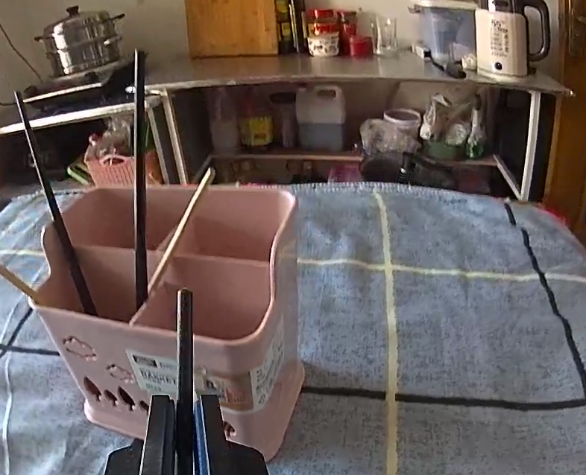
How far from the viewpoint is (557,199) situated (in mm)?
1271

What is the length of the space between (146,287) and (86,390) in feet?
0.329

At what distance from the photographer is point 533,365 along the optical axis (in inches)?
12.26

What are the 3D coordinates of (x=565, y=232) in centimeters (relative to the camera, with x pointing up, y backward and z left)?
(1.6, -47.1, -32.4)

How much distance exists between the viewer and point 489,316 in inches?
14.11

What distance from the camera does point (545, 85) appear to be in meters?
1.011

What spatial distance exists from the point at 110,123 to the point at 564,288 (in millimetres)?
1271

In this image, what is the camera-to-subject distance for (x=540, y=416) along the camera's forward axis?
0.271 metres

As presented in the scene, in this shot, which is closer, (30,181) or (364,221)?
(364,221)

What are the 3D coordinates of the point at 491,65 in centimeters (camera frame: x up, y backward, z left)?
(43.7, -103.6, -52.4)

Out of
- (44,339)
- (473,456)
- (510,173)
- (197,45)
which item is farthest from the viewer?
(197,45)

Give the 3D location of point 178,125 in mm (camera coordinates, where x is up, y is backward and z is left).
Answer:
(320, -1237, 308)

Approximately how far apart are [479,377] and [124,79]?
51.65 inches

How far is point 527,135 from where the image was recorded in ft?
4.017

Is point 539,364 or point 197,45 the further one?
point 197,45

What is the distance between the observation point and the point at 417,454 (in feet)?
0.846

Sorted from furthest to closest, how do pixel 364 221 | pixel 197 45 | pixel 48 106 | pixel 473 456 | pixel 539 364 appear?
pixel 197 45, pixel 48 106, pixel 364 221, pixel 539 364, pixel 473 456

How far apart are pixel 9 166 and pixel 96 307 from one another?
4.837 feet

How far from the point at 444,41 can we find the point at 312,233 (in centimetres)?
104.0

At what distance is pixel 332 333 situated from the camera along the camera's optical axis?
1.141 feet

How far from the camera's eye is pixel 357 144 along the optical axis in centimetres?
152.3

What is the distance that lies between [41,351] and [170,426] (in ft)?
1.016

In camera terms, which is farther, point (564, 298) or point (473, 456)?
point (564, 298)
